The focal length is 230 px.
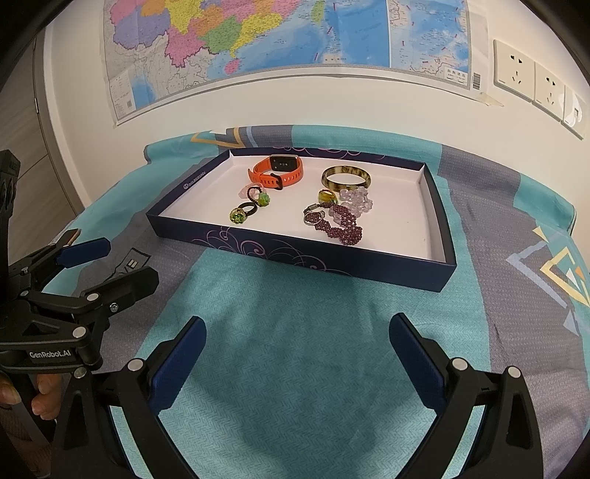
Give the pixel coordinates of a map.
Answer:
(258, 37)

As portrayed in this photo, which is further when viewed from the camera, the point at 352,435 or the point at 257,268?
the point at 257,268

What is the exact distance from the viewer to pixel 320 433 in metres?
0.094

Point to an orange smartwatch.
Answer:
[278, 171]

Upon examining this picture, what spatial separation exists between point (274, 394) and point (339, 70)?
41.2 cm

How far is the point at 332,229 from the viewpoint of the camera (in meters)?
0.206

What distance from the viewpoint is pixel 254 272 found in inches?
7.15

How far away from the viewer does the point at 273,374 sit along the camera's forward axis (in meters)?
0.123

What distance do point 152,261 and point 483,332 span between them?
11.99 inches

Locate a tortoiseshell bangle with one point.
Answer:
(345, 177)

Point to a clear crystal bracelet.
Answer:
(356, 197)

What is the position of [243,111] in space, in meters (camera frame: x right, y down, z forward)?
(-0.103, -0.280, 0.367)

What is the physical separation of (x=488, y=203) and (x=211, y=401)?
0.372m

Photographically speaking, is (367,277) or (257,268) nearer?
(367,277)

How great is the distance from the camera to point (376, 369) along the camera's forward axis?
118 millimetres

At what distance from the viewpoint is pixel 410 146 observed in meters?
0.296

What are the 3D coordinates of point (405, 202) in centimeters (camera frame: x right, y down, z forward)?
(12.6, -6.1, 23.5)

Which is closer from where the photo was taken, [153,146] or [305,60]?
[305,60]

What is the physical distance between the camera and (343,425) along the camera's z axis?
96mm

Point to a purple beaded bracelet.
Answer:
[341,225]

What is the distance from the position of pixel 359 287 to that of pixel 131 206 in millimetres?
361

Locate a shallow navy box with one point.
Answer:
(295, 254)

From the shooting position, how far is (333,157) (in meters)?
0.289
